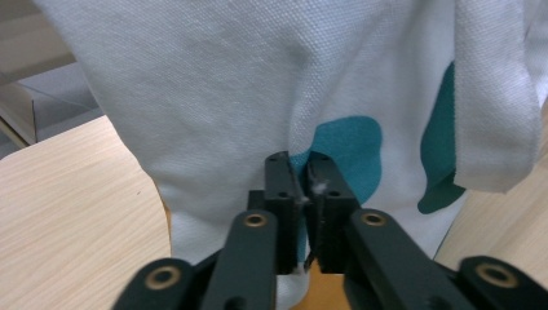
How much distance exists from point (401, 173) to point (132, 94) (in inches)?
5.03

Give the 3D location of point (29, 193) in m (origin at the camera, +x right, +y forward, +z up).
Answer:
(-0.304, 0.346, -0.047)

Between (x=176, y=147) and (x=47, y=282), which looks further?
(x=47, y=282)

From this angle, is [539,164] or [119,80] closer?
[119,80]

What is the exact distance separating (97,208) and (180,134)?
0.946 ft

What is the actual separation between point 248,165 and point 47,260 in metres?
0.295

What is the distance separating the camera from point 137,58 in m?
0.105

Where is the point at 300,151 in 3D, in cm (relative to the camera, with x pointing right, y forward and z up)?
(1.0, 10.2, 0.1)

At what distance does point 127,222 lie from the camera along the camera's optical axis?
0.308 metres

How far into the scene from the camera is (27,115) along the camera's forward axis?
156.4 cm

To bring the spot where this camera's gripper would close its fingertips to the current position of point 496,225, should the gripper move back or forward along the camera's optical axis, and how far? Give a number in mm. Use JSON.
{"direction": "forward", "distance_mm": 163}

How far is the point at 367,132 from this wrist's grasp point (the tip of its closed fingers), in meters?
0.033

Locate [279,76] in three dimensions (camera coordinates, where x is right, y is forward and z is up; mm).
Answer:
(2, 89, 25)

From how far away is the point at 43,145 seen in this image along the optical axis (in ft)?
1.343

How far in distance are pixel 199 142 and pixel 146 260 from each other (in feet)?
0.744

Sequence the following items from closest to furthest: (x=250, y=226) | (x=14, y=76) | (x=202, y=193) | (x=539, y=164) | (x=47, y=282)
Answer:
(x=250, y=226) < (x=202, y=193) < (x=47, y=282) < (x=539, y=164) < (x=14, y=76)

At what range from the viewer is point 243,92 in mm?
93

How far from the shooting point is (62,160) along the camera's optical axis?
0.383 m

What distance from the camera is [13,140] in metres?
1.428

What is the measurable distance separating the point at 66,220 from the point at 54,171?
3.72 inches

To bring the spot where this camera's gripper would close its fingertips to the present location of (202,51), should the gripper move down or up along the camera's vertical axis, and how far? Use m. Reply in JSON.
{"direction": "up", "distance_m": 0.046}

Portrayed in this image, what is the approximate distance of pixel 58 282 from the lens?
0.873 feet

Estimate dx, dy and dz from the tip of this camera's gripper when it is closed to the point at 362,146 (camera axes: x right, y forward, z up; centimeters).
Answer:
(2.8, 0.5, 1.1)

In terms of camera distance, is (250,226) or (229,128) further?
(229,128)

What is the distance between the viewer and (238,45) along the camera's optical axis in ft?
0.311

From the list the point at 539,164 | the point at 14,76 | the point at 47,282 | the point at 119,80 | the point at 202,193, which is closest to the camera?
the point at 119,80
